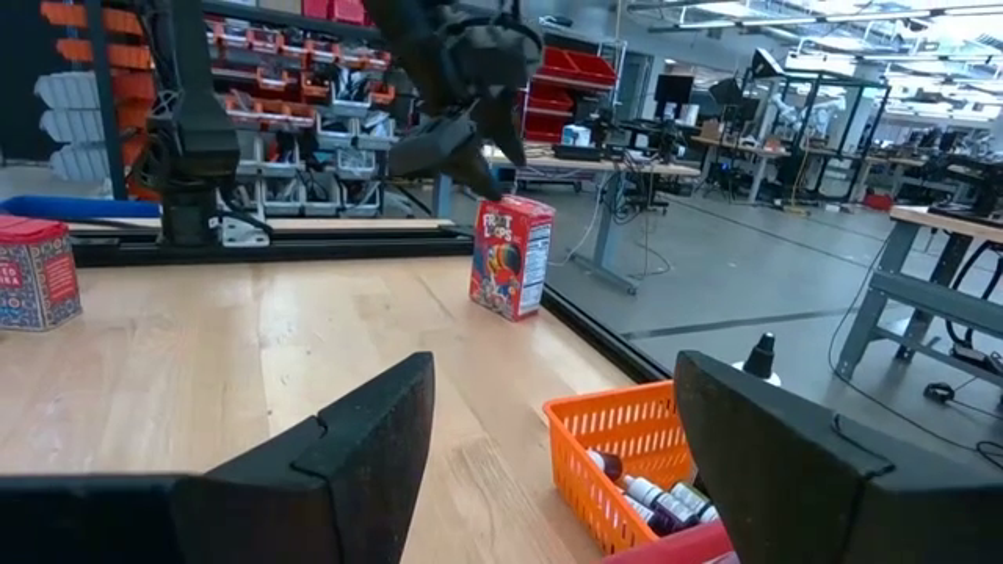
What's the biggest dimension of the red carton located at column 517, row 218?
1: 8.4 inches
2: 2.9 inches
3: 4.9 inches
=> 3
What's the distance to the orange basket located at column 621, row 422 from the camera position?
1: 6.6 inches
2: 13.1 inches
=> 2
What would you say the width of the red carton located at column 517, row 218 is?
1: 1.5 inches
2: 3.2 inches
=> 2
Estimate the distance that separates the orange basket located at column 621, row 422 and the red carton located at column 517, row 218.
1: 19.7 inches
2: 40.6 inches
3: 9.6 inches
4: 83.7 inches
=> 3
